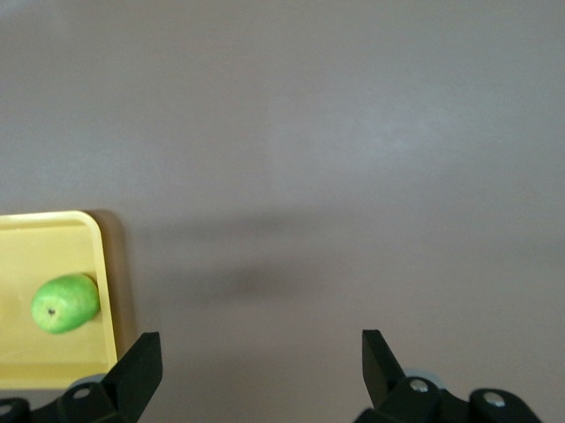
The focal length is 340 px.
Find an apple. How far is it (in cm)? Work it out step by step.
Pixel: (64, 303)
Endpoints: (54, 278), (74, 328)
Span in the image = sqrt((74 - 54)^2 + (328 - 278)^2) = 54 px
True span ≈ 7.3 cm
Depth = focal length * true span / span in the image = 340 * 7.3 / 54 = 46.0 cm
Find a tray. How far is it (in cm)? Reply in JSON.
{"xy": [53, 238], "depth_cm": 50.3}
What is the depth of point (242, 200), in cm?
46.8
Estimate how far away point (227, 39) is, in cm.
44.5
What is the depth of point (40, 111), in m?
0.488
